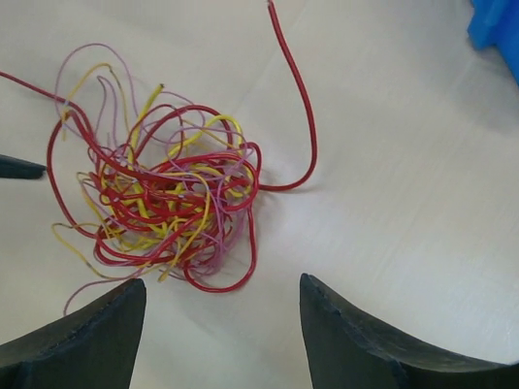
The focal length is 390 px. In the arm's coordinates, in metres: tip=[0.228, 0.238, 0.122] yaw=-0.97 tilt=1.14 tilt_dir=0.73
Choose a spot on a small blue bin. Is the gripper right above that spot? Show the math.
Small blue bin: at (509, 24)
Spot straight below the gripper: (270, 303)
Gap right in the image ≈ 0.143 m
Gap up in the image ≈ 0.141 m
Image right, in the arm's axes = (cos(yaw), sin(yaw)) = (cos(-0.97), sin(-0.97)) = (0.565, -0.825)
Image up, in the arm's axes = (-sin(yaw), cos(yaw)) = (0.825, 0.565)
Move = gap right * image right + gap up * image up = 0.143 * (0.565, -0.825) + 0.141 * (0.825, 0.565) = (0.197, -0.038) m
Target = tip + move = (0.228, 0.238) + (0.197, -0.038) = (0.425, 0.200) m
Length of the move = sqrt(0.197^2 + (-0.038)^2) = 0.201 m
Lined up (within 0.02 m)? 0.201 >= 0.02, so no
